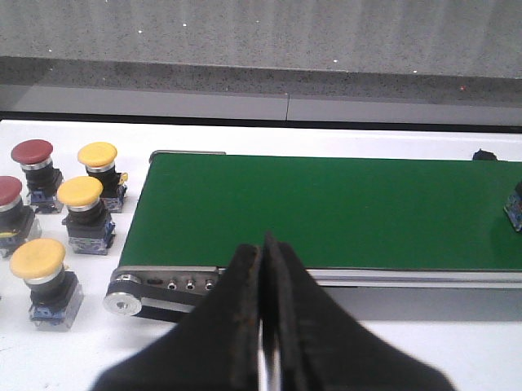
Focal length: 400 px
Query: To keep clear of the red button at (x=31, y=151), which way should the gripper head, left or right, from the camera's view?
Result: Right
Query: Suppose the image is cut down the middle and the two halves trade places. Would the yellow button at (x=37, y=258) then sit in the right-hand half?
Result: Yes
